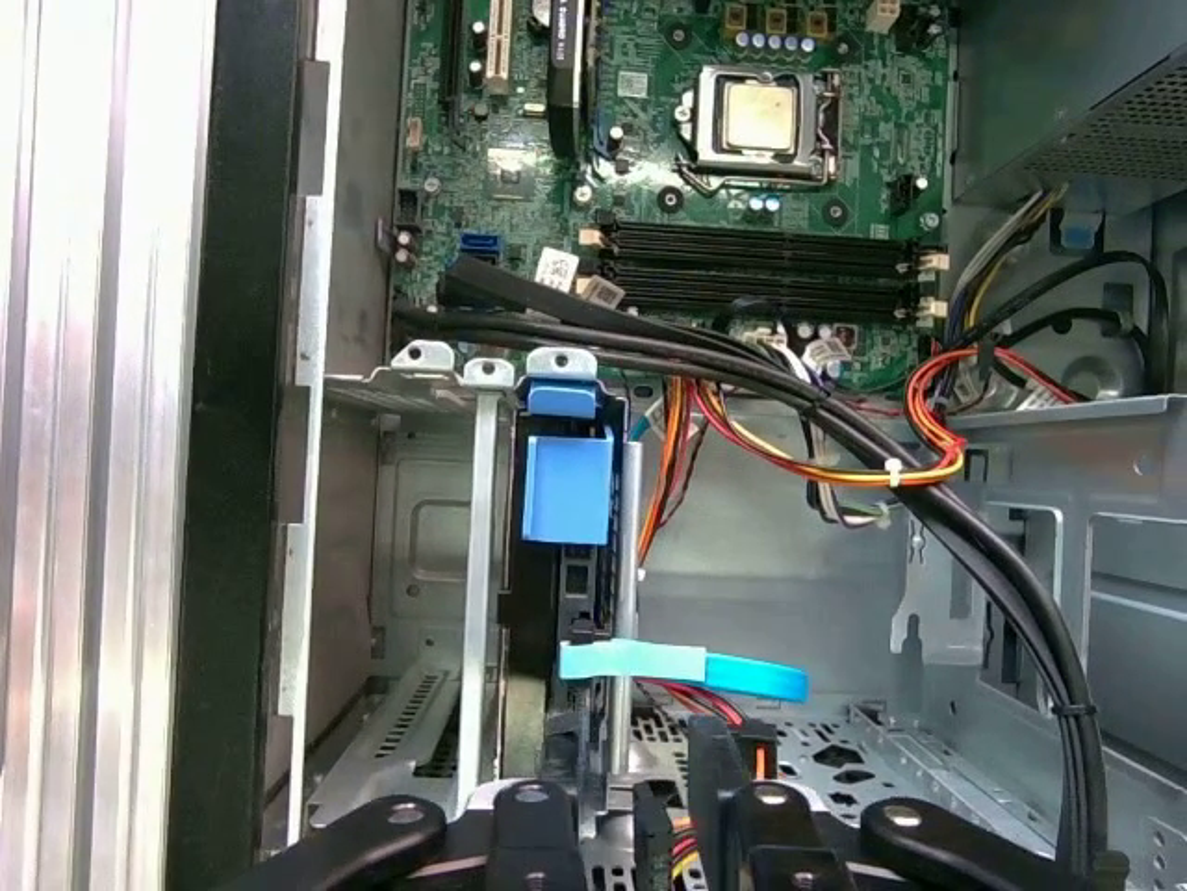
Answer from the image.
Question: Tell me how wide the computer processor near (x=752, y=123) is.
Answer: approx. 0.051 m

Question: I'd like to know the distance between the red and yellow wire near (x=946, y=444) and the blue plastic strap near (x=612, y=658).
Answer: approx. 0.173 m

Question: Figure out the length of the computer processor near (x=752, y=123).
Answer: approx. 0.073 m

